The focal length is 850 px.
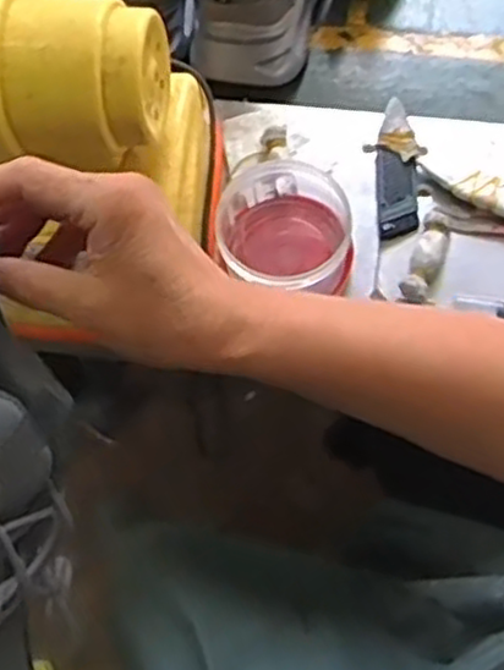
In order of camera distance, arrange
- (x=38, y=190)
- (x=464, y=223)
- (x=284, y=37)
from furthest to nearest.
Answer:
1. (x=284, y=37)
2. (x=464, y=223)
3. (x=38, y=190)

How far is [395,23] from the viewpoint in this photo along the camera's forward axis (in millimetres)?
806

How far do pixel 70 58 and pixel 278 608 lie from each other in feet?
1.529

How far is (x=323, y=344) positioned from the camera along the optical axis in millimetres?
398

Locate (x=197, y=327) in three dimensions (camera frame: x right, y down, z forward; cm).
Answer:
(-2.4, -0.4, 38.5)

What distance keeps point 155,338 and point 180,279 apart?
2.8 cm

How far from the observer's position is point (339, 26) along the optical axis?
2.648 feet

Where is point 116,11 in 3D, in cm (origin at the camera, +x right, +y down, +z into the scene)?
(-9.0, -21.5, 55.6)

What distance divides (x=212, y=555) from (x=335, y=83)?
444 mm

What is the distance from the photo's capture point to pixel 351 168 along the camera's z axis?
2.322 feet

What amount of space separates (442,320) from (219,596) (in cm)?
39.8

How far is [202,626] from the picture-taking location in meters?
0.689

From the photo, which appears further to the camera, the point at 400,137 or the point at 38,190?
the point at 400,137

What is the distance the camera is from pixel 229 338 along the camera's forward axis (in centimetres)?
38.9

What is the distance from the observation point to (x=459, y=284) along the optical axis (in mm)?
654

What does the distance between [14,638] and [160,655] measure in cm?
27.1

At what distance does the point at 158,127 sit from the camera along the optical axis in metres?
0.597

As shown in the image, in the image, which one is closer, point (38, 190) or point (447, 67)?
point (38, 190)

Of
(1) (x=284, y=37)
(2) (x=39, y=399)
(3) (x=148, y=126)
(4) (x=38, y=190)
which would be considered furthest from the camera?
(1) (x=284, y=37)

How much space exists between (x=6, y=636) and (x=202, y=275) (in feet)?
0.686

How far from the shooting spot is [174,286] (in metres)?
0.382

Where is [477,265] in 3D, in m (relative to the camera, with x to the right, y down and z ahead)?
(0.177, -0.055, 0.656)

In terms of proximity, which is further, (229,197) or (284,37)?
(284,37)
